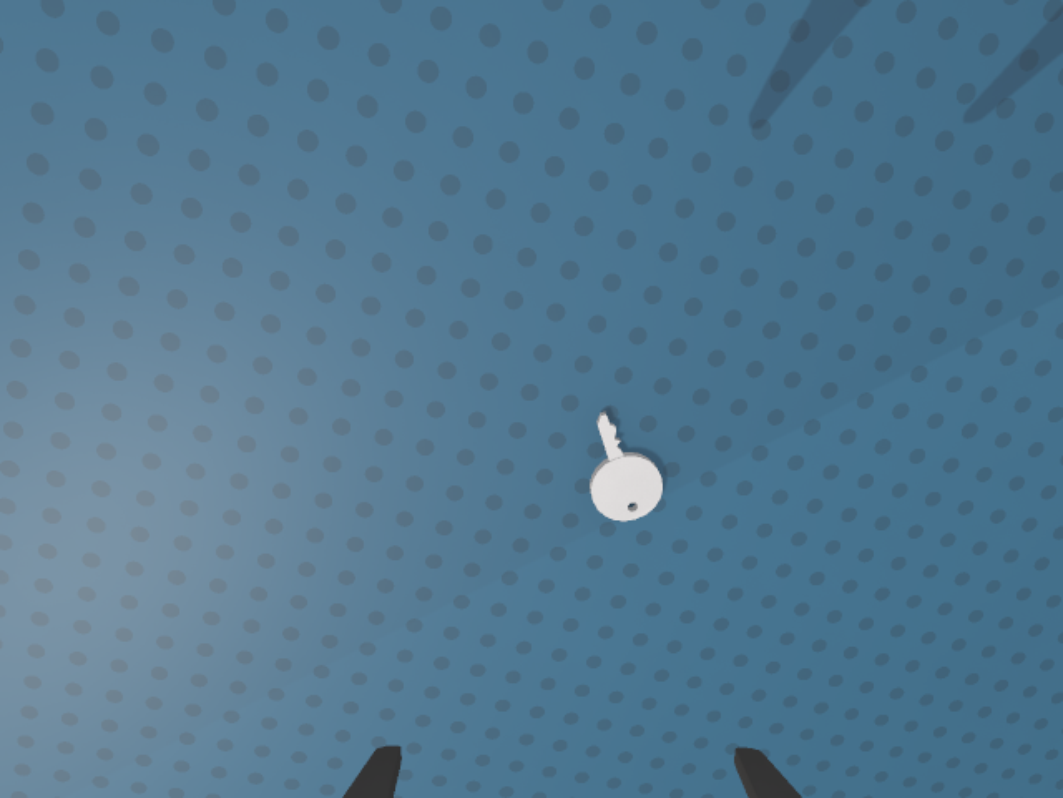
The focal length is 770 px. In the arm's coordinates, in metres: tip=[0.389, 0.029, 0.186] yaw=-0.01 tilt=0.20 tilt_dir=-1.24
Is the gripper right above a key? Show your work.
Key: pixel (623, 479)
Where the gripper would land: (514, 416)
Gap right in the image ~ 0.041 m
Gap up in the image ~ -0.026 m
Image right, in the arm's axes = (cos(yaw), sin(yaw)) = (cos(-0.01), sin(-0.01)) = (1.000, -0.010)
Image up, in the arm's axes = (-sin(yaw), cos(yaw)) = (0.010, 1.000)
Move = gap right * image right + gap up * image up = 0.041 * (1.000, -0.010) + (-0.026) * (0.010, 1.000) = (0.041, -0.026) m
New position = tip + move = (0.389, 0.029) + (0.041, -0.026) = (0.430, 0.003) m
Length of the move = sqrt(0.041**2 + (-0.026)**2) = 0.049 m
Lined up (within 0.02 m)? 0.049 >= 0.02, so no
